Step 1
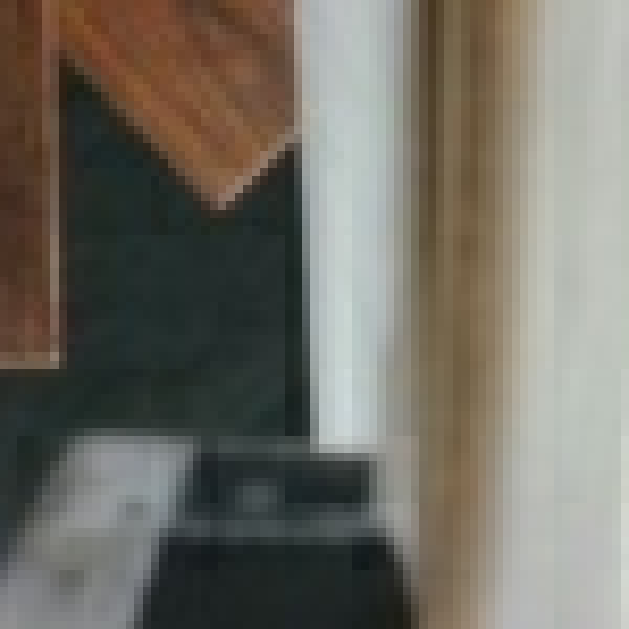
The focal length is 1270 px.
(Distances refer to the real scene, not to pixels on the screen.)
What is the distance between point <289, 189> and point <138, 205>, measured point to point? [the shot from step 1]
3.0 inches
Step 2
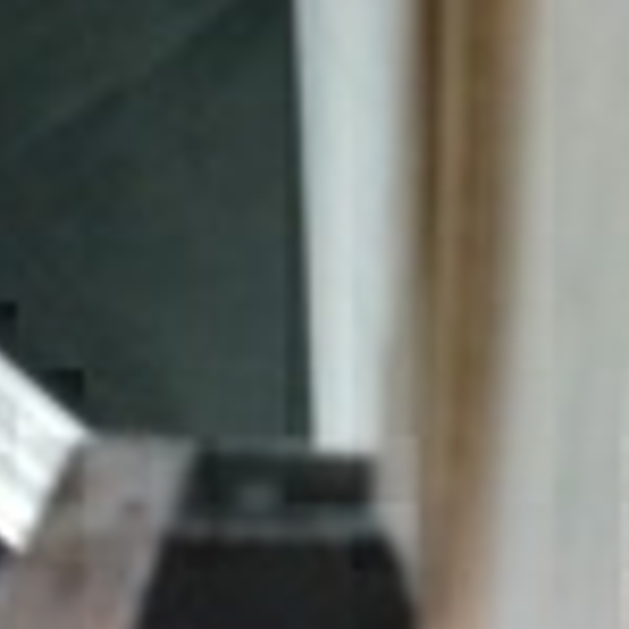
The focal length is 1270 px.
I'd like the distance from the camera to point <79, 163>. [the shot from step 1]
25.5 inches
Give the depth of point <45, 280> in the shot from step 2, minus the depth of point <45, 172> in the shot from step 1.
20.6 inches
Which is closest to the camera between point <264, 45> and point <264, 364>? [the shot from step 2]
point <264, 45>
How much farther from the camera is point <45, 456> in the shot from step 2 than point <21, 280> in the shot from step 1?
12.6 inches
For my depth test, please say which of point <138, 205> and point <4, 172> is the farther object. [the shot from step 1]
point <138, 205>
